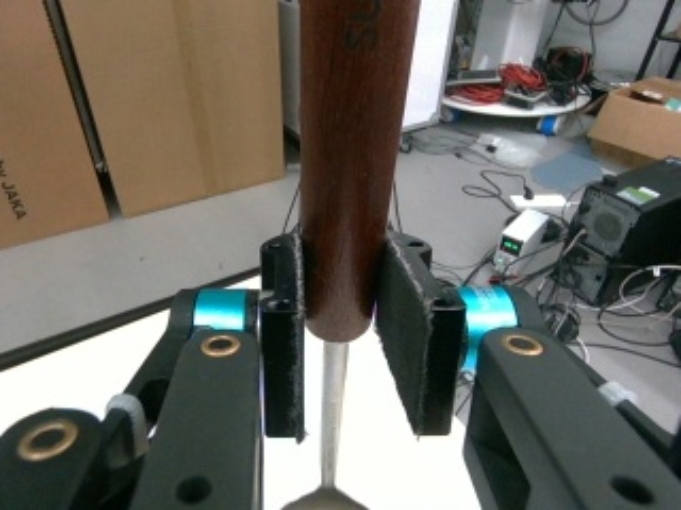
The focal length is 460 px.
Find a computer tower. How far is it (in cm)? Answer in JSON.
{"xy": [643, 207], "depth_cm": 122.5}
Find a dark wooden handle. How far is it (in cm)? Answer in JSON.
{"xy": [358, 32], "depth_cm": 7.3}
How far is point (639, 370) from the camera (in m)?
1.230
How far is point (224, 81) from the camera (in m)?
1.793
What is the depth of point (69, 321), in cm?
145.5
